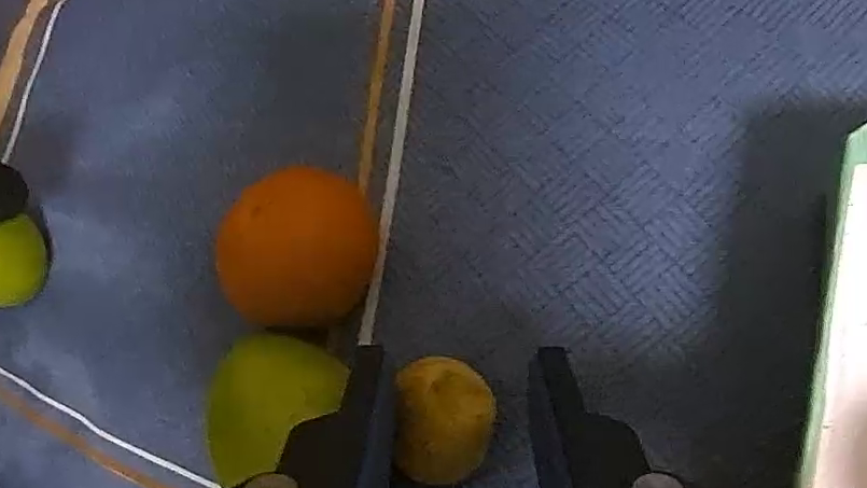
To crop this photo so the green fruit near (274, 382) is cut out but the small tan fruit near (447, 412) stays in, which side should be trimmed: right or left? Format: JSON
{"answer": "left"}
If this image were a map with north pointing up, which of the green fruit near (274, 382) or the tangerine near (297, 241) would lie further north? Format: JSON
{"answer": "the tangerine"}
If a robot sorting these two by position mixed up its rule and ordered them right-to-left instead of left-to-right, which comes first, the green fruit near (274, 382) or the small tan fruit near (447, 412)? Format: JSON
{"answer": "the small tan fruit"}
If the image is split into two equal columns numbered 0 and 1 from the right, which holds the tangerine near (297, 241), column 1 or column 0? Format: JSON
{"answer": "column 1"}
